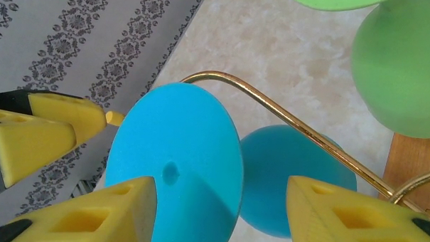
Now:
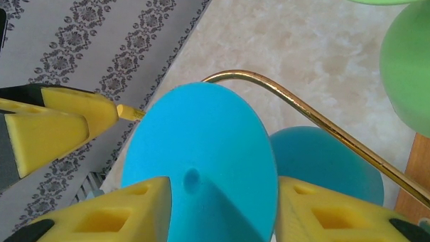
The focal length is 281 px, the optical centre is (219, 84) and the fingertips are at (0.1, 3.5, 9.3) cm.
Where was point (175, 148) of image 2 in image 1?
[154, 144]
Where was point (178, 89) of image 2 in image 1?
[158, 89]
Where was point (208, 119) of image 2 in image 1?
[182, 116]
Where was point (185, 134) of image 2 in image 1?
[162, 131]
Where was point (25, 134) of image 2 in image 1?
[11, 143]
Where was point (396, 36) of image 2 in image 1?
[362, 40]
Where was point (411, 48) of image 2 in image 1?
[374, 50]
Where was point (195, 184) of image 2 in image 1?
[174, 175]
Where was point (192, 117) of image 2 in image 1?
[169, 115]
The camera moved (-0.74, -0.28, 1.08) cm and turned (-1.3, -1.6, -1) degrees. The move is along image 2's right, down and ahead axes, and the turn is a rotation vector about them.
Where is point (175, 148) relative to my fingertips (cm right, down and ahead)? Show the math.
In image 1: (154, 144)
Lens distortion: small, but the shift is too small to rely on once the turn is undone
Depth by eye: about 11.0 cm
Right of the camera = (x - centre x) * depth / focal length = (175 - 219) * 11.0 / 281 = -1.7 cm
Down from the camera = (y - centre y) * depth / focal length = (148 - 84) * 11.0 / 281 = 2.5 cm
From the fingertips = (right, down, depth) - fingertips = (-1.7, 2.5, 11.0) - (0.1, 3.5, 9.3) = (-1.8, -1.0, 1.7) cm
Is that point where the fingertips would close? no
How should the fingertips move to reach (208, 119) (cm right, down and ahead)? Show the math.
In image 1: (182, 116)
Lens distortion: small
Without the rotation = (182, 116) rotated by (1.3, 1.6, 1) degrees = (190, 109)
Parallax in x = 190 - 208 = -18 px
Pixels from centre = 190 - 219 = -29 px
Depth = (focal length * move right - pixels from centre * move ahead) / parallax = (281 * (-0.74) - (-29) * 1.08) / (-18) = (-207.94 - (-31.32)) / (-18) = -176.62 / (-18) = 9.8 cm
Right of the camera = (x - centre x) * depth / focal length = (208 - 219) * 9.8 / 281 = -0.4 cm
Down from the camera = (y - centre y) * depth / focal length = (119 - 84) * 9.8 / 281 = 1.2 cm
From the fingertips = (right, down, depth) - fingertips = (-0.4, 1.2, 9.8) - (0.1, 3.5, 9.3) = (-0.5, -2.3, 0.5) cm
Is that point where the fingertips would close? no
